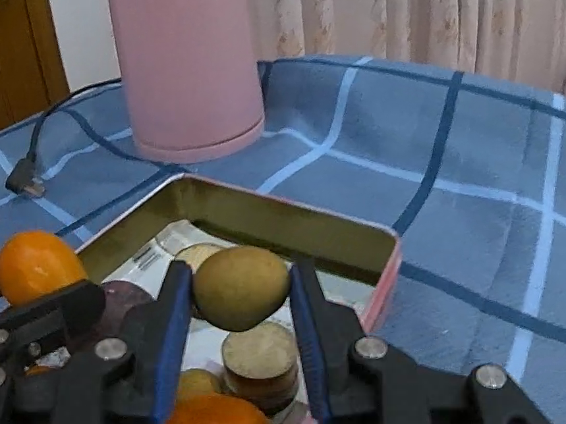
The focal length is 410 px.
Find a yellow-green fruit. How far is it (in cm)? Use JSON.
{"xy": [241, 286], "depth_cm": 10.8}
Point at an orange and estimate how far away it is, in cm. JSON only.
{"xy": [37, 266], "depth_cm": 13.3}
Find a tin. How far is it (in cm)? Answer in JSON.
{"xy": [289, 224], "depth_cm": 23.4}
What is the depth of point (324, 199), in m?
0.299
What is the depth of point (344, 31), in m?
1.149
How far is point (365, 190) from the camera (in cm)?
30.4
